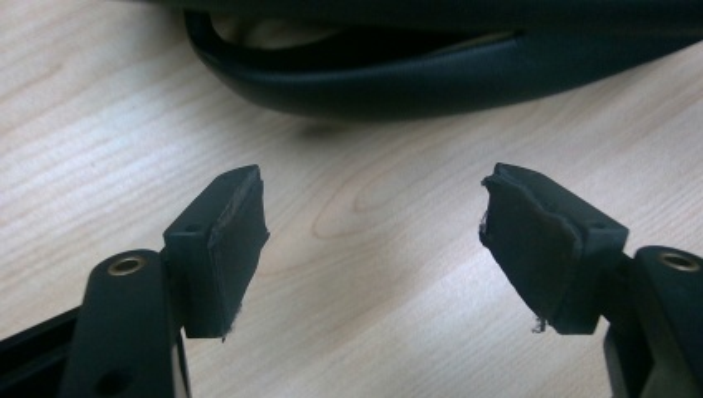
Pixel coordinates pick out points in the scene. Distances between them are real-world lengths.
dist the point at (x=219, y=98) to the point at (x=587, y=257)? 6.1 in
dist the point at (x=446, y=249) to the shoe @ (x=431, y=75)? 3.2 in
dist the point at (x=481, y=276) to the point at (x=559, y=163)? 2.6 in
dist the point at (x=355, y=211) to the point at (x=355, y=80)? 2.6 in
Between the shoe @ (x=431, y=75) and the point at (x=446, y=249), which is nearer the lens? the shoe @ (x=431, y=75)
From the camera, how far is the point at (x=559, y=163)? 6.7 in
